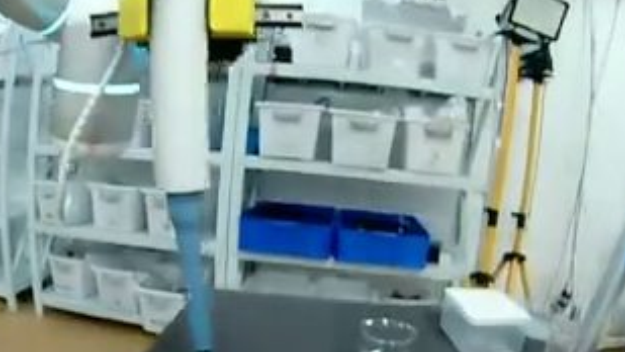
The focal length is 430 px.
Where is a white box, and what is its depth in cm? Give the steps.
Position in the image: (363, 132)
Edges: (332, 137), (391, 141)
Apparent span = √((391 - 332)² + (141 - 137)²) = 59 px
Actual span ≈ 24.6 cm
Depth = focal length · actual span / apparent span = 430 · 24.6 / 59 = 179.3 cm
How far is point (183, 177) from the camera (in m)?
0.165
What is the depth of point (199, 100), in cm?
16.2
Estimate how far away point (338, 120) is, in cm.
173.0
